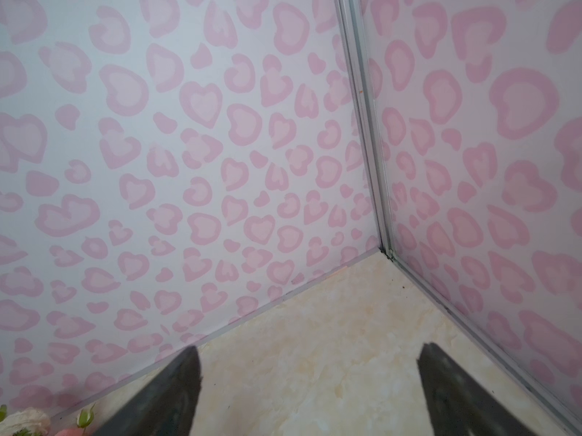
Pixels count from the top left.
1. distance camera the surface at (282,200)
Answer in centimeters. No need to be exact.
The surface at (282,200) sits about 56 centimeters away.
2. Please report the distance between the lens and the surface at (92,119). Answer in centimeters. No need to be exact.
I'd estimate 43 centimeters.
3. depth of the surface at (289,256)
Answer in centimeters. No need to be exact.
The camera is 63 centimeters from the surface at (289,256).
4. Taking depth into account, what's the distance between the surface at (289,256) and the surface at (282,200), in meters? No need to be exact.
Best guess: 0.14 meters.
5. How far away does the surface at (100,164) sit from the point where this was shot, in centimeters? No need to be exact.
Around 46 centimeters.
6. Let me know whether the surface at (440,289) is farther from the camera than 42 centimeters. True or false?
True.
